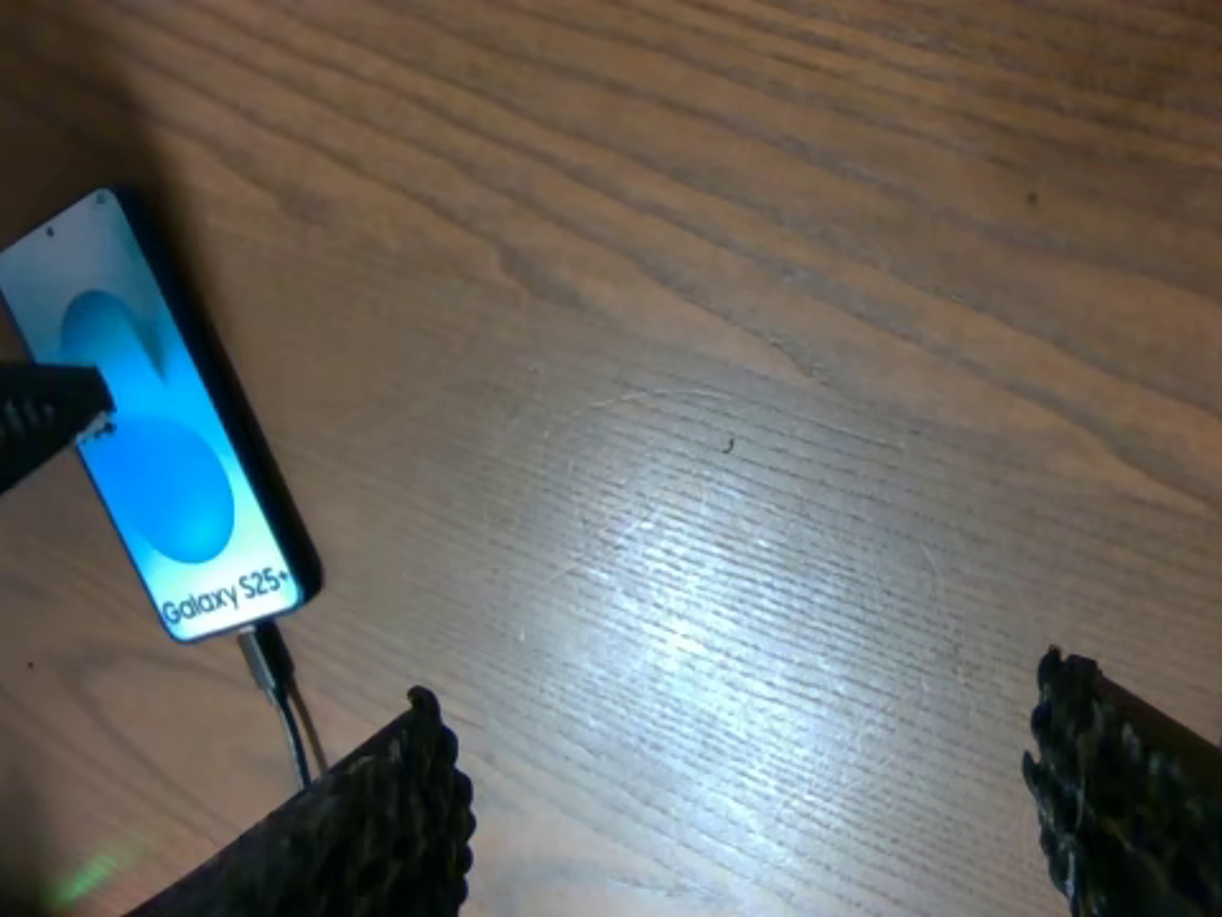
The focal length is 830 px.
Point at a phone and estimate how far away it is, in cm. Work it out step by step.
Position in the image: (182, 469)
Edge pixels: (59, 214), (257, 619)
Apparent span = sqrt((257 - 59)^2 + (619 - 214)^2) = 451 px
Actual span ≈ 15.4 cm
Depth = focal length * actual span / apparent span = 830 * 15.4 / 451 = 28.3 cm
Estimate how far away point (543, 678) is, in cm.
27.9
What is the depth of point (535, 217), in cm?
24.0
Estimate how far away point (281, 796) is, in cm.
32.8
